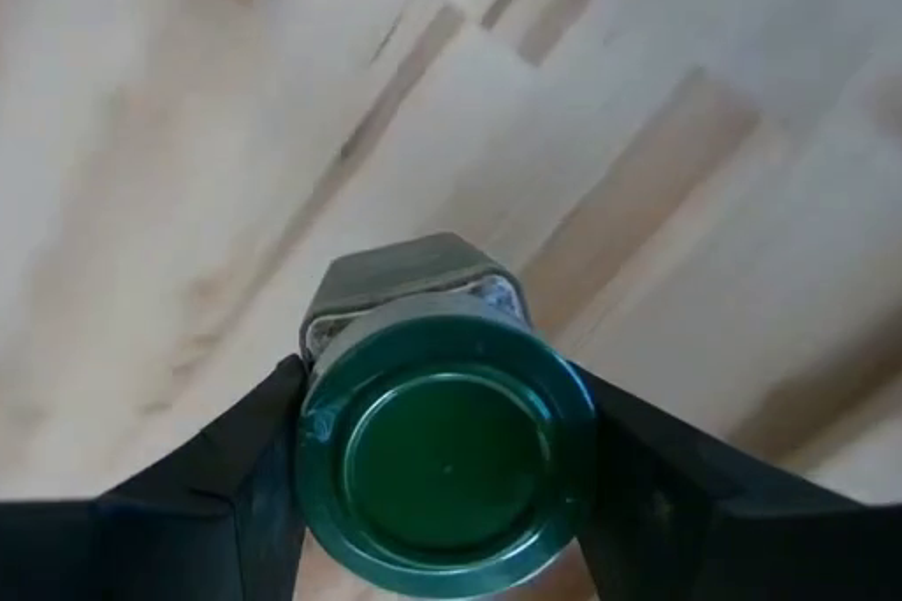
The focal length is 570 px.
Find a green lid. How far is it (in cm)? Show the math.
Location: (445, 457)
Opposite edges: (298, 455), (593, 455)
Span in the image = 593 − 298 = 295 px
True span ≈ 4.2 cm
Distance from the camera = focal length × true span ÷ span in the image = 570 × 4.2 ÷ 295 = 8.1 cm
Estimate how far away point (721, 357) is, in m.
0.228
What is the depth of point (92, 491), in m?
0.293
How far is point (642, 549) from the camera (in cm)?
7.1
